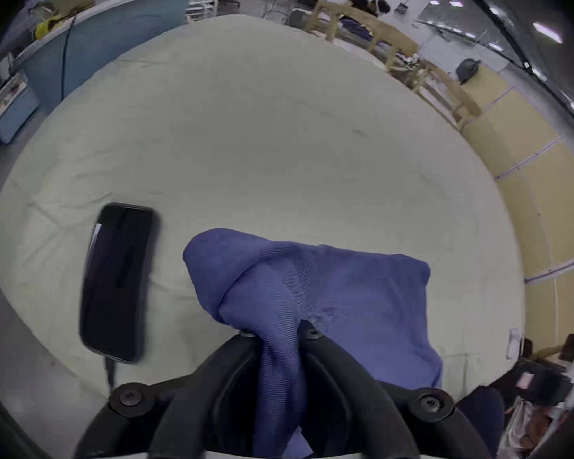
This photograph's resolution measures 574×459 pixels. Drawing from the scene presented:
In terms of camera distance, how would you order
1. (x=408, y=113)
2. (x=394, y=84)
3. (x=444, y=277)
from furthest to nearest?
(x=394, y=84) > (x=408, y=113) > (x=444, y=277)

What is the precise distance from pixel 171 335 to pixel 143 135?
0.235 m

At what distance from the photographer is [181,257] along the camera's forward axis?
0.164 meters

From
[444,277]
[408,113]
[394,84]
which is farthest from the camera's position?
[394,84]

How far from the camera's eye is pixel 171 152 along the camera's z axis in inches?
7.67

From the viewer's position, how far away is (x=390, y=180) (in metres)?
0.296

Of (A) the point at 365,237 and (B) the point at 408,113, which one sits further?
(B) the point at 408,113

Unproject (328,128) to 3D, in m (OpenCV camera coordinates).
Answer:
(0.067, -0.164, 0.290)

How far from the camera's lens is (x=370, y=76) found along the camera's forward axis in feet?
1.681

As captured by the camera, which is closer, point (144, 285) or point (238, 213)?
point (144, 285)

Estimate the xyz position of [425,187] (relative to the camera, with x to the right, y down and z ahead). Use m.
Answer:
(0.281, -0.088, 0.334)

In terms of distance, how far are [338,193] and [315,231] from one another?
67 mm

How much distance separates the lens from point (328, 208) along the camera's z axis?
0.761ft

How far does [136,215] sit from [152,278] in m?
0.066

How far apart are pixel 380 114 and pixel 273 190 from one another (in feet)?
1.220

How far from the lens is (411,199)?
0.299 m

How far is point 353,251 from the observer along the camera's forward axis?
22.0cm

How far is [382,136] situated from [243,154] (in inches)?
11.32

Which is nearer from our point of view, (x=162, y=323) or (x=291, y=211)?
(x=162, y=323)

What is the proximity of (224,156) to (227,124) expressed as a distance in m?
0.057

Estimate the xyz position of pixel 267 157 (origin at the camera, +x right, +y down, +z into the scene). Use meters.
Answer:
(-0.023, -0.088, 0.231)

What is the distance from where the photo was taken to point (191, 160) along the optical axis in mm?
199

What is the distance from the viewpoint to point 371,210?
0.254 metres
